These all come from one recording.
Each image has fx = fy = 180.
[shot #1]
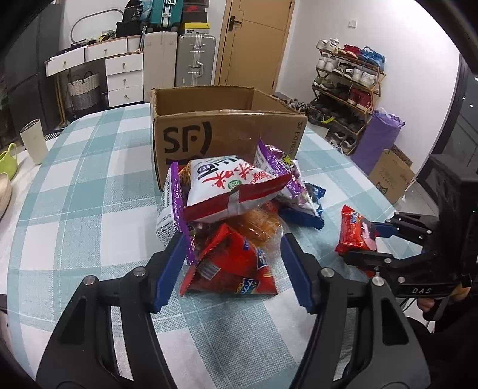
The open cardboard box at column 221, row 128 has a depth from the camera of 24cm.
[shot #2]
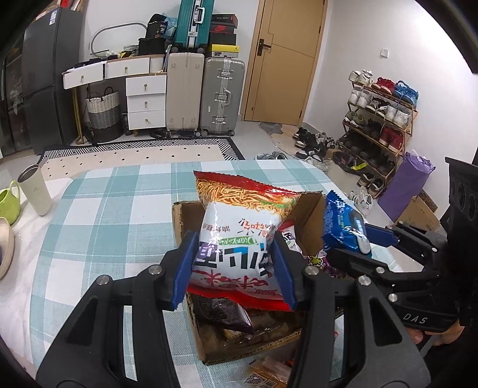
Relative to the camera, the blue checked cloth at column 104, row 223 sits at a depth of 32cm.
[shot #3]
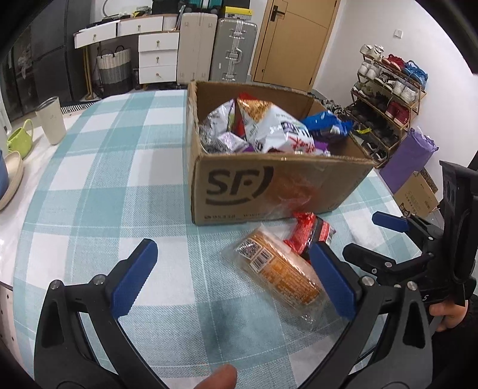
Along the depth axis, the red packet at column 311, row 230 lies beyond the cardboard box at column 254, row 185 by 4cm.
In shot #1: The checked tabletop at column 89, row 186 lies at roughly 27cm from the camera.
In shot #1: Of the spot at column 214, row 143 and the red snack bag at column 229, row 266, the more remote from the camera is the spot at column 214, row 143.
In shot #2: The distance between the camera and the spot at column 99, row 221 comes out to 32cm.
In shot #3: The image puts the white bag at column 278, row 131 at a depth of 19cm.
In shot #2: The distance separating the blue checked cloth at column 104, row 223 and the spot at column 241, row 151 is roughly 165cm.
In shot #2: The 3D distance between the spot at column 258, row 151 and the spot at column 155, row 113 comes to 117cm.
